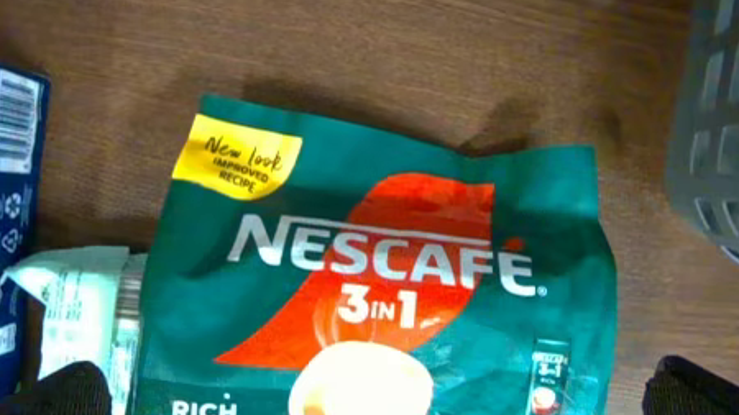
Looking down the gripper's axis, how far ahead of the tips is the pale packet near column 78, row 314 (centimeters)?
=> 12.0 centimeters
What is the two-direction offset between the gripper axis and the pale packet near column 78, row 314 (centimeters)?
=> 13.9 centimeters left, 7.8 centimeters down
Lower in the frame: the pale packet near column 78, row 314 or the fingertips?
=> the fingertips
